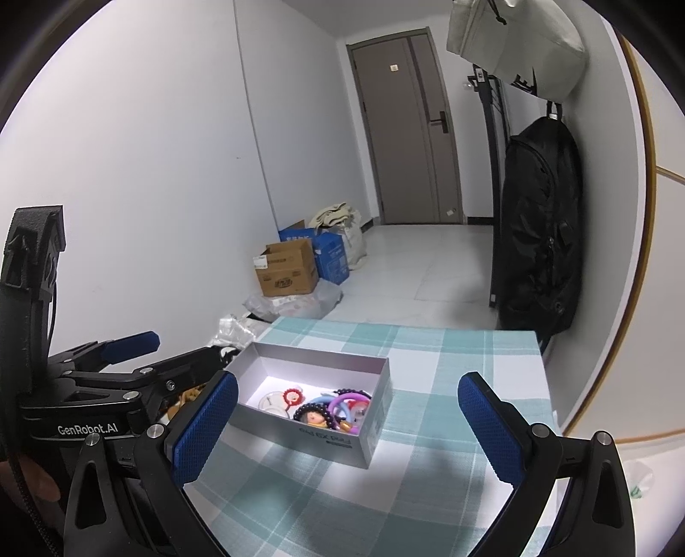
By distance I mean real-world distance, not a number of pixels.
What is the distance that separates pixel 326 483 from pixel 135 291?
0.97 metres

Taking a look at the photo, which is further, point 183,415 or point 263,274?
point 263,274

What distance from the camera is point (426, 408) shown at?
260 millimetres

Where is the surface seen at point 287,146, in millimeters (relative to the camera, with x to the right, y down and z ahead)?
(-382, -932, 1413)

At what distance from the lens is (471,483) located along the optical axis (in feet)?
0.55

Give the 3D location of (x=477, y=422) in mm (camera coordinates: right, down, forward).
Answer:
(48, 47, 83)

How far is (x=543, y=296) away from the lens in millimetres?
385

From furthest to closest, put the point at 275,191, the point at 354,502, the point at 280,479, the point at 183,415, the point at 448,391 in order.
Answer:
1. the point at 275,191
2. the point at 448,391
3. the point at 280,479
4. the point at 354,502
5. the point at 183,415

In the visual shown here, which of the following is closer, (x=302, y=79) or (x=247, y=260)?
(x=247, y=260)

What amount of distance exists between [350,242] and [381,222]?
115.4 centimetres

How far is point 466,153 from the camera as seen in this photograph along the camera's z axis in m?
1.93

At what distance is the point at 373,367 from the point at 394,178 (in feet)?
8.10

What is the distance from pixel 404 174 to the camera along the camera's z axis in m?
2.30

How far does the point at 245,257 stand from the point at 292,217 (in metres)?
0.46

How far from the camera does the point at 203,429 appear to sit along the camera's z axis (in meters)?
0.07

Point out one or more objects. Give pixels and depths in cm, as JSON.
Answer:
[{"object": "grey box", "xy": [338, 446], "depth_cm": 19.8}]

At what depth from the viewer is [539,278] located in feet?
1.26

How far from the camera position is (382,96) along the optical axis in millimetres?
1955
